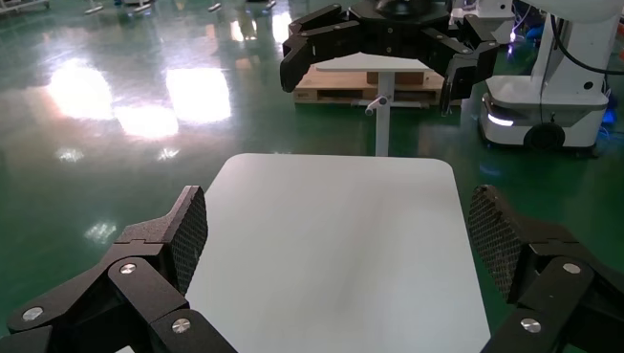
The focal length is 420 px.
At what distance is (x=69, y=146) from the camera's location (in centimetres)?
239.7

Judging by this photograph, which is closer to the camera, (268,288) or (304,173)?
(268,288)

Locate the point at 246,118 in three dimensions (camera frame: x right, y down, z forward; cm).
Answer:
(-43.4, -38.2, 271.6)

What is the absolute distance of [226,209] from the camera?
80.4 cm

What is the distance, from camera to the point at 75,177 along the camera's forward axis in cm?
215.1

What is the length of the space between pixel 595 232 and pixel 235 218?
1.380 m

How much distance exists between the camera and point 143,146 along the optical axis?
94.70 inches

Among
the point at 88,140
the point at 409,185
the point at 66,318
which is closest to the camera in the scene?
the point at 66,318

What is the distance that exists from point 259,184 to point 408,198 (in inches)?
12.24

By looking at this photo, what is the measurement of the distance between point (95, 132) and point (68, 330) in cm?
278.2

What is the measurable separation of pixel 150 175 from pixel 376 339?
6.089 ft

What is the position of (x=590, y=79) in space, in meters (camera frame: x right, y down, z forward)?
(1.150, -0.400, 1.727)

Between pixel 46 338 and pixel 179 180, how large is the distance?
2152mm

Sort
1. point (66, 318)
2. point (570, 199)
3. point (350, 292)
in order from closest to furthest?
1. point (66, 318)
2. point (350, 292)
3. point (570, 199)

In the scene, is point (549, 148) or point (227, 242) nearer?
point (227, 242)

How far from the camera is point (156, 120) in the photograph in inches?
105.05

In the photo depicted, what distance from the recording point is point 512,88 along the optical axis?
6.306 ft

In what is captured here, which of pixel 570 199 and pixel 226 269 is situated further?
pixel 570 199

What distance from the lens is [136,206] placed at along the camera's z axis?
196.4 centimetres

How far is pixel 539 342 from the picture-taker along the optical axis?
0.263 feet

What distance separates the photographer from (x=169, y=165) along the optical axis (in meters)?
2.249

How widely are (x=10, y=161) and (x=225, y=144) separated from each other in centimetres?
118.7

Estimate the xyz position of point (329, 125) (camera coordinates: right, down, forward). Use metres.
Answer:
(0.105, -0.318, 2.617)
